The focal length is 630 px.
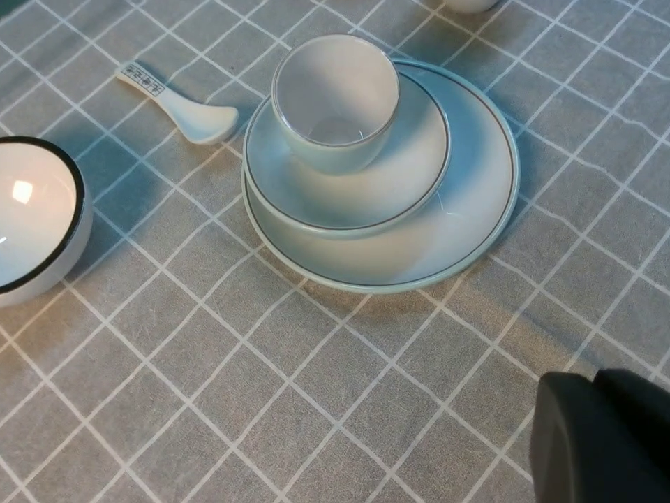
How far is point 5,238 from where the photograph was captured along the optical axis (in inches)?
16.12

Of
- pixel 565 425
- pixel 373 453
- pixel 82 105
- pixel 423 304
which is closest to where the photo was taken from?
pixel 565 425

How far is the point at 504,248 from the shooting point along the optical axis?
40.1 cm

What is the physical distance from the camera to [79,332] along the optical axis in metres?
0.400

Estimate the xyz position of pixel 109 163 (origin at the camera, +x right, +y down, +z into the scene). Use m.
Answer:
(-0.162, -0.063, 0.456)

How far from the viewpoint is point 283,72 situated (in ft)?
1.194

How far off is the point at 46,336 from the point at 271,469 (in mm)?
169

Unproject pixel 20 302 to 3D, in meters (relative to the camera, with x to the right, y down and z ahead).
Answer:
(-0.187, 0.030, 0.378)

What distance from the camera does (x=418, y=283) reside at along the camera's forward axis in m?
0.378

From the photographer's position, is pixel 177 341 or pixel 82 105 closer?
pixel 177 341

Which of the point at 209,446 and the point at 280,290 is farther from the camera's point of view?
the point at 280,290

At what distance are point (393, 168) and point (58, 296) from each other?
9.13 inches

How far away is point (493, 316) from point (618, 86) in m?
0.201

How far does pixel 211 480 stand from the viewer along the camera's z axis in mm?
353

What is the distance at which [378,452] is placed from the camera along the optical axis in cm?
35.2

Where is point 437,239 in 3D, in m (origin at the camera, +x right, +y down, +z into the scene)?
(0.065, -0.007, 0.398)

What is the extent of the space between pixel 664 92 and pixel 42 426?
462 millimetres

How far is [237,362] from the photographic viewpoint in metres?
0.382

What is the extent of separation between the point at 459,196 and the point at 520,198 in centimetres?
4.2

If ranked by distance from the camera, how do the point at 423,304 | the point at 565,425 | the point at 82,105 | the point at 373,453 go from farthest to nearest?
the point at 82,105, the point at 423,304, the point at 373,453, the point at 565,425

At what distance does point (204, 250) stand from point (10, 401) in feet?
0.481

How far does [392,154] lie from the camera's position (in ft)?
1.326

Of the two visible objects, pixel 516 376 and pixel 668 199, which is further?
pixel 668 199
